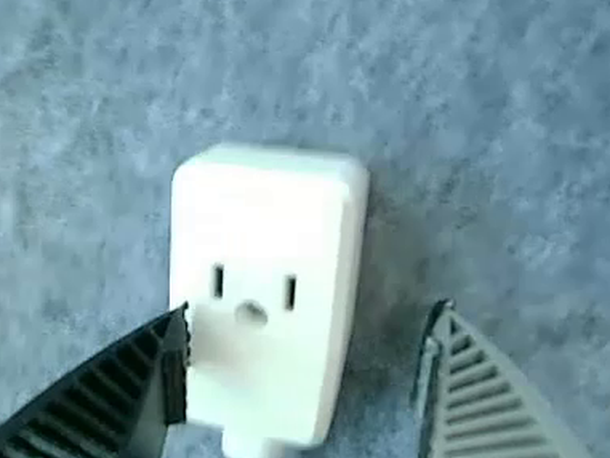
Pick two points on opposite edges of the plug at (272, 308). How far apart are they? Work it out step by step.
Real span ~ 3.1 cm
Edge pixels: (169, 298), (351, 316)
Span in the image = sqrt((351 - 169)**2 + (316 - 298)**2) = 183 px
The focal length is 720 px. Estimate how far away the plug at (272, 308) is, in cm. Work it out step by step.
Depth = focal length * real span / span in the image = 720 * 3.1 / 183 = 12.2 cm
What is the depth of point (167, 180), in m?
0.134
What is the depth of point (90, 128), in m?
0.135
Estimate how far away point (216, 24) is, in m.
0.124
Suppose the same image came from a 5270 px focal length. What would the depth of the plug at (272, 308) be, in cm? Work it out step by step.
Depth = focal length * real span / span in the image = 5270 * 3.1 / 183 = 89.3 cm
